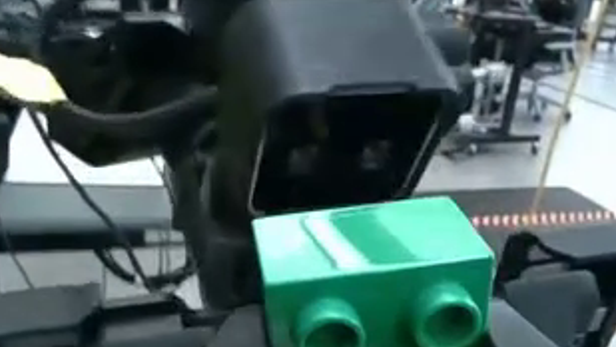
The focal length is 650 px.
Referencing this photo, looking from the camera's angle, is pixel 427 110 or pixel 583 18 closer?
pixel 427 110

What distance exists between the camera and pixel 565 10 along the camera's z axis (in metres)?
4.99

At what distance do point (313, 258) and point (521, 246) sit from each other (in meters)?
0.12

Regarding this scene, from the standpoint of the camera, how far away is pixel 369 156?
0.547 feet

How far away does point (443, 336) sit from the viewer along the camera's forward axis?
88 mm

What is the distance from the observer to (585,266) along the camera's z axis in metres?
0.18

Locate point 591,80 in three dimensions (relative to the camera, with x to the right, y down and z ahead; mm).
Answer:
(2582, -836, 6117)

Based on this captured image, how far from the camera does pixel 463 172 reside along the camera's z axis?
430.2cm

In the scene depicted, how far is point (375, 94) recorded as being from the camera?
5.86 inches

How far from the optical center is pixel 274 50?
0.15m

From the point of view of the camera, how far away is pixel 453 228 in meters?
0.10

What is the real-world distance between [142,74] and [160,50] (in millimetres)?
11

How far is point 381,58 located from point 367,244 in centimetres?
7.2

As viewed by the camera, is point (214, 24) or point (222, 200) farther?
point (214, 24)

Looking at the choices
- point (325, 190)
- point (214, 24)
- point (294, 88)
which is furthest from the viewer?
point (214, 24)

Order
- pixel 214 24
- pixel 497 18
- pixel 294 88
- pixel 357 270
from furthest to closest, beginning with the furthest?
pixel 497 18 > pixel 214 24 > pixel 294 88 > pixel 357 270

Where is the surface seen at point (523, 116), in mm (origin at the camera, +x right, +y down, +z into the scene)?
(1666, -432, 5157)

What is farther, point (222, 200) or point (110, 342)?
point (222, 200)

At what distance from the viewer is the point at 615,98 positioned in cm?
590.4

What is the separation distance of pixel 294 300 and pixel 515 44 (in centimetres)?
503.5

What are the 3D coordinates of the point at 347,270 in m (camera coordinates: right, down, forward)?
(0.005, 0.013, 0.087)

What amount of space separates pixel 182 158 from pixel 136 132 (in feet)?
0.08

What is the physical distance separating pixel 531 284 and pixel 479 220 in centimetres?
353.3
